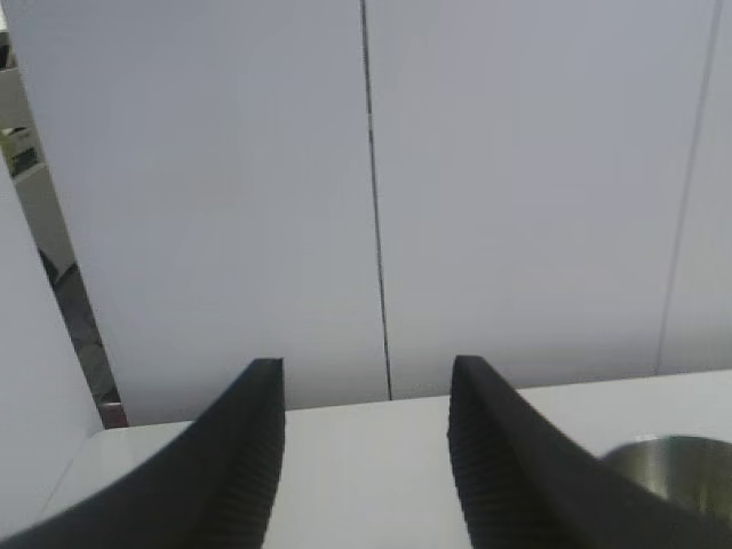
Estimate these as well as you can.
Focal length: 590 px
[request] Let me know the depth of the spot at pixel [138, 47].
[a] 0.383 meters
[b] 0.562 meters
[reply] b
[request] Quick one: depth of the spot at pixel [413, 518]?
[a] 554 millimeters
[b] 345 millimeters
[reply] a
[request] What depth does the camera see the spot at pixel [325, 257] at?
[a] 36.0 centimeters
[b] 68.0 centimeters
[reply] b
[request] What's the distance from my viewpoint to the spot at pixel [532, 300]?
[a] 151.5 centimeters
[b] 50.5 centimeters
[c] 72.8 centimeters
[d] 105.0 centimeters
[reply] c
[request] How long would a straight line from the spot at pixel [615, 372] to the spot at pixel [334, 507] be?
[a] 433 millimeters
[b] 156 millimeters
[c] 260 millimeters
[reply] a
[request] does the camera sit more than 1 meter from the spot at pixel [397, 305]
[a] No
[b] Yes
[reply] a
